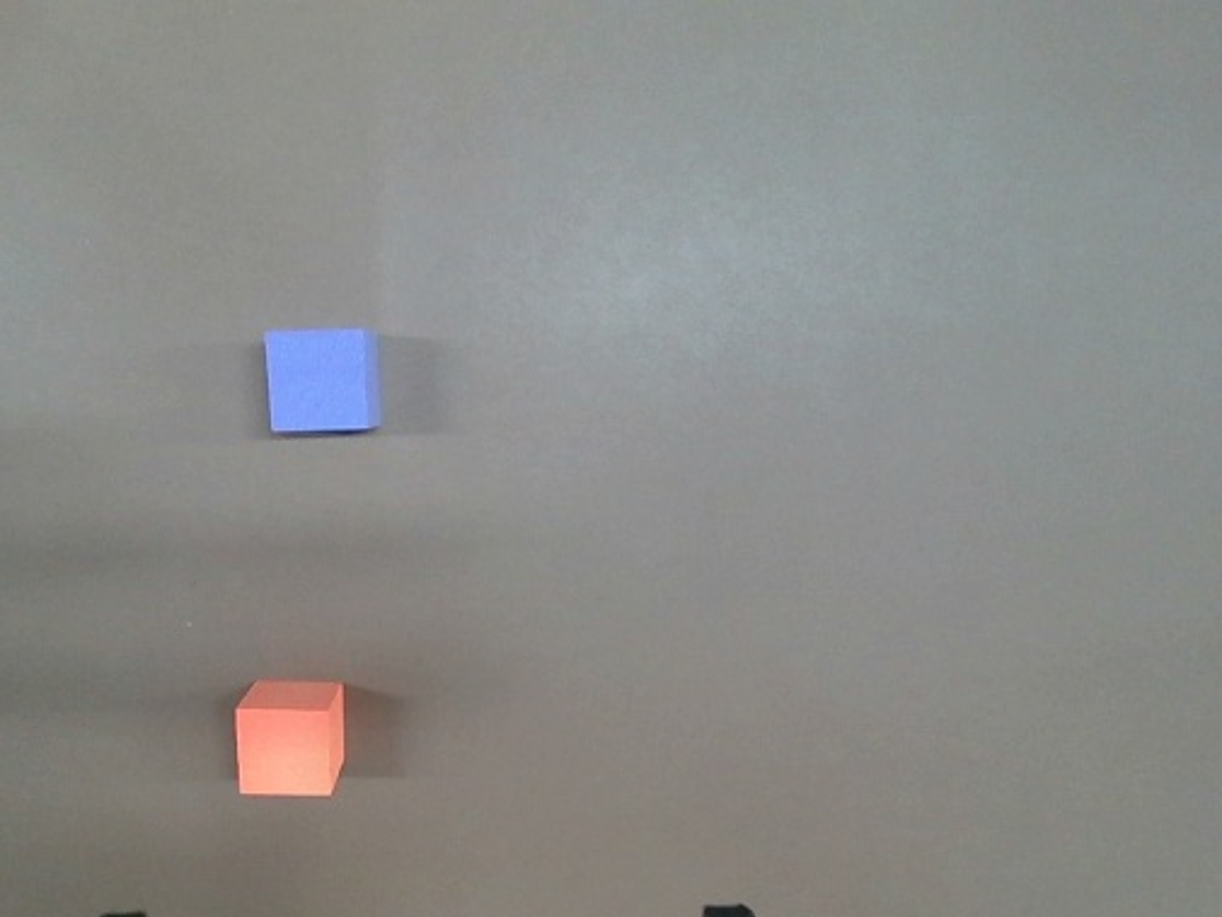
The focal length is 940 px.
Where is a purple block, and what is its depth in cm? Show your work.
Location: (318, 383)
Opposite edges: (267, 383), (379, 379)
Apparent size = √((379 − 267)² + (383 − 379)²) = 112 px
Actual size ≈ 6.7 cm
Depth = focal length × actual size ÷ apparent size = 940 × 6.7 ÷ 112 = 56.2 cm
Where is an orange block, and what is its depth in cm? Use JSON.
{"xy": [291, 739], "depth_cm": 61.4}
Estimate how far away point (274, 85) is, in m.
0.583
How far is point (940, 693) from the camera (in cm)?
66.1
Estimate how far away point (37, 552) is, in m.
0.652
